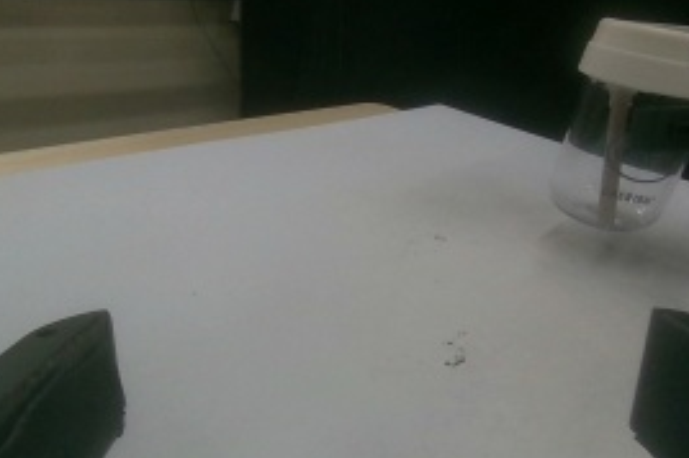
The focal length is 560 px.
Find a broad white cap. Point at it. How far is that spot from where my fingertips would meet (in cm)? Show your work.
Where the fingertips would meet: pixel (369, 333), depth ≈ 11.4 cm
Broad white cap: pixel (672, 60), depth ≈ 28.8 cm
Ahead = object depth - fingertip depth = 28.8 - 11.4 = 17.4 cm
Right of the fingertips ≈ 17.3 cm
Down from the fingertips ≈ -13.0 cm
Total distance = √(ahead² + right² + down²) = √(17.4² + 17.3² + (-13.0)²) = 27.8 cm
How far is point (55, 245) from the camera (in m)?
0.304
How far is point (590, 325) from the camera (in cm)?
30.0
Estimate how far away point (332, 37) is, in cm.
135.6
